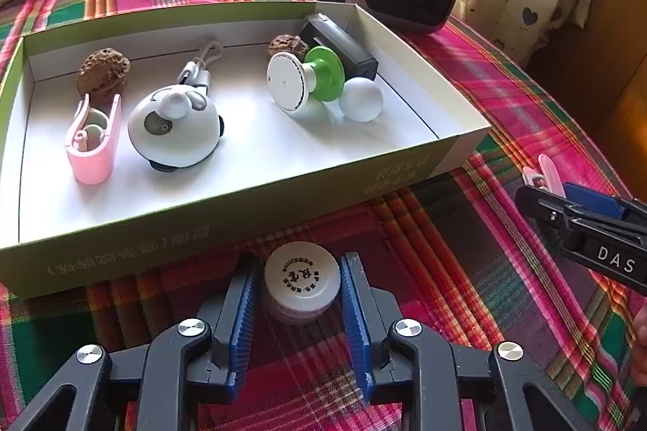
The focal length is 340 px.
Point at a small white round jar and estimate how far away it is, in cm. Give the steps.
Location: (301, 288)
Endpoints: (298, 241), (307, 321)
Size in the image = √((307 − 298)² + (321 − 241)²) = 81 px
Physical size ≈ 2.8 cm
Depth = focal length × physical size / size in the image = 340 × 2.8 / 81 = 11.8 cm
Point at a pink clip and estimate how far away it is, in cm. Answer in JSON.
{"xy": [92, 143], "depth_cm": 13.5}
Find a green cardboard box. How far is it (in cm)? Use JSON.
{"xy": [198, 232], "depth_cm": 11.1}
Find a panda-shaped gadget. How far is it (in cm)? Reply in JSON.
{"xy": [176, 130], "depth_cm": 14.2}
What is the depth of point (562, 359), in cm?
12.3
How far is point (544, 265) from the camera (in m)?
0.162
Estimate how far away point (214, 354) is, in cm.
7.2
